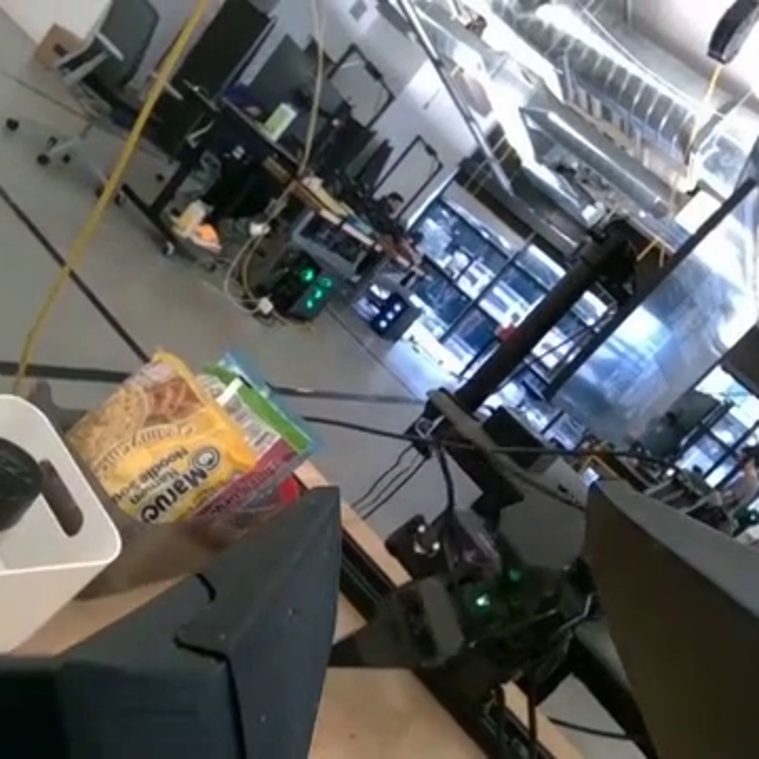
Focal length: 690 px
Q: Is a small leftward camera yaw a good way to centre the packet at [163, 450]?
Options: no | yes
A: yes
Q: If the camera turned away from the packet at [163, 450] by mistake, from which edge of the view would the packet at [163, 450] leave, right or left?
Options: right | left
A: left
